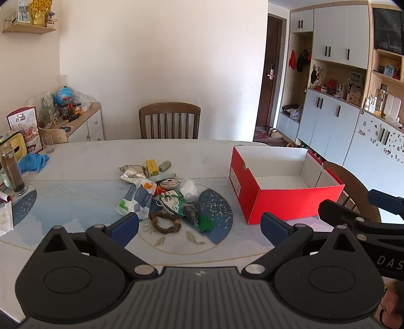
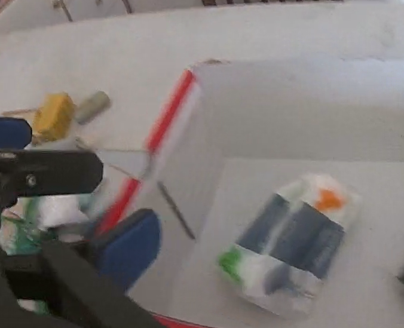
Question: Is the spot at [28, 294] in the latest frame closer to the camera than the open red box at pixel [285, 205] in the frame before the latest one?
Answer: Yes

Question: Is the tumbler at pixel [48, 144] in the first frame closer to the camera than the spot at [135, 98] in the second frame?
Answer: No

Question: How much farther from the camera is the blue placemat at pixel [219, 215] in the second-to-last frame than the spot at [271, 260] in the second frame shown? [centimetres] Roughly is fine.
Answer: 15 cm

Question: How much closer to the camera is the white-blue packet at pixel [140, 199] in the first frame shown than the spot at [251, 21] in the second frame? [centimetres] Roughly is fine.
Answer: 17 cm

